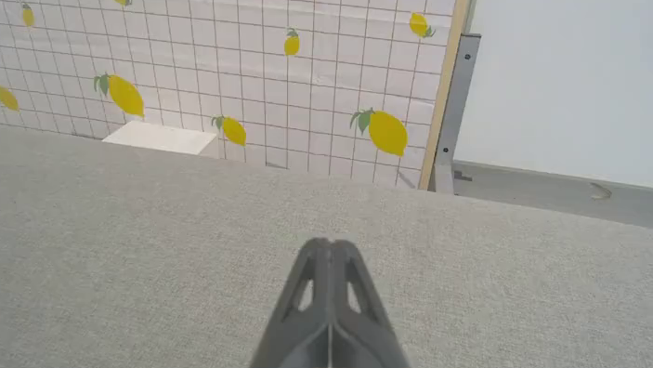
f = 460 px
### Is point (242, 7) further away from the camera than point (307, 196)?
Yes.

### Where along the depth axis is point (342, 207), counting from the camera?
40.7 centimeters.

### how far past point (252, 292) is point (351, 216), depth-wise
9.2 centimeters.

